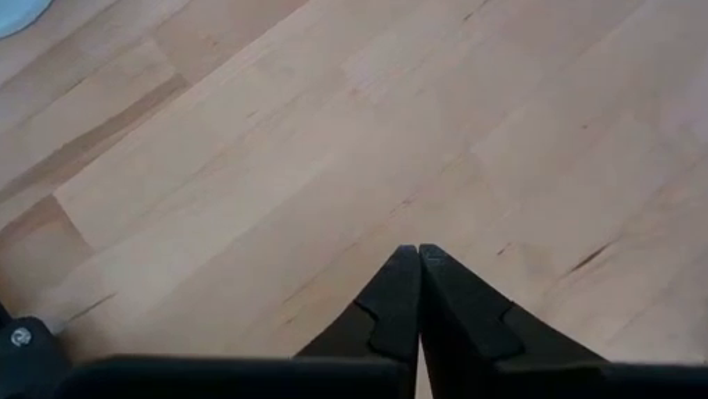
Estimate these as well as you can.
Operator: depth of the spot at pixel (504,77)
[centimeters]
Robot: 28.2 centimeters.
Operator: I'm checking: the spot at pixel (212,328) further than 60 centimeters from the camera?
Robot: No.
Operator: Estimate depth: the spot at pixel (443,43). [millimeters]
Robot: 283 millimeters.
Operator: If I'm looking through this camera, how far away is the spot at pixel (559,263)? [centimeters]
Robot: 26.8 centimeters.
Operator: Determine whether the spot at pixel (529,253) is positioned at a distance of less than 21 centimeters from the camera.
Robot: No.
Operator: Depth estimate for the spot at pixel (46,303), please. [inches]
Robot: 9.9 inches.
